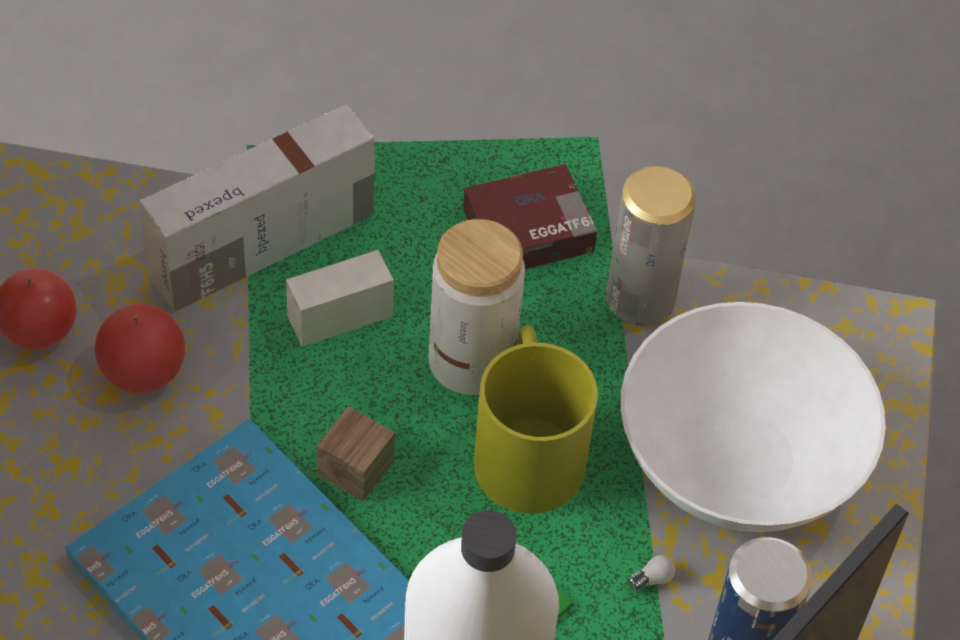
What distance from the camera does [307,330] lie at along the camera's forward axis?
1627mm

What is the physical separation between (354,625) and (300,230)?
13.11 inches

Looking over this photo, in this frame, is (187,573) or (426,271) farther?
(426,271)

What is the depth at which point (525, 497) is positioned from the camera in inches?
61.01

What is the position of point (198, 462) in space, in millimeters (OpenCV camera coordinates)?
(-199, 101, 1560)

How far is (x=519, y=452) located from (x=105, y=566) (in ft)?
0.96

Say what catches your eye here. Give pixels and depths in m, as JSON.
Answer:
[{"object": "can", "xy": [650, 245], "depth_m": 1.580}, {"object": "bowl", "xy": [752, 416], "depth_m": 1.620}]

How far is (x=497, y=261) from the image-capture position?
1.52 metres

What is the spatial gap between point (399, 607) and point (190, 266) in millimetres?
308

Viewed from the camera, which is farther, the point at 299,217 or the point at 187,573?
the point at 299,217

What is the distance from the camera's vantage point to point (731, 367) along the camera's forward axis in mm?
1624

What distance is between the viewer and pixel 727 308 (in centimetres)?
160.1

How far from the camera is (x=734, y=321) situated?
5.282 ft

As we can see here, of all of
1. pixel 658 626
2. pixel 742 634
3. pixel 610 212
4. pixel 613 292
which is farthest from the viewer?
pixel 610 212

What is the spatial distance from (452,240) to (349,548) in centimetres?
22.5

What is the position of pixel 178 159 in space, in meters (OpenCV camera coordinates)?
(-0.368, -0.196, 2.689)

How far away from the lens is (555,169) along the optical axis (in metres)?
1.72

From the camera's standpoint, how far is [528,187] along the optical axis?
5.589 ft
